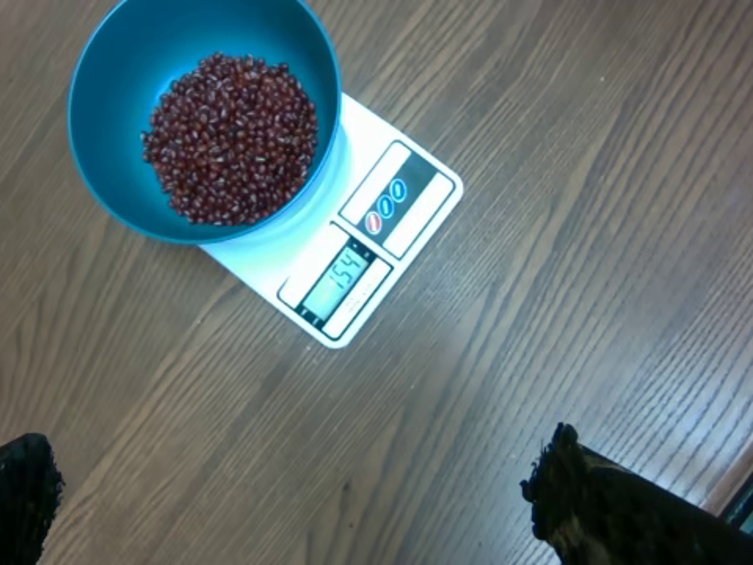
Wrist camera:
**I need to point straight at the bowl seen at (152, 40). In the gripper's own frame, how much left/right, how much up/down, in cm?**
10.2 cm to the left, 6.9 cm up

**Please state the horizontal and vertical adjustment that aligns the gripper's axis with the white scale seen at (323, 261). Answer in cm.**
1.2 cm to the right, 7.4 cm down

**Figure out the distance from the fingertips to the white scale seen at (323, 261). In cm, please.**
about 27.3 cm

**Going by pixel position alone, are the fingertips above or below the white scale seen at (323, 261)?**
below

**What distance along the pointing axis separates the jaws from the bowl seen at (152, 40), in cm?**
about 30.1 cm

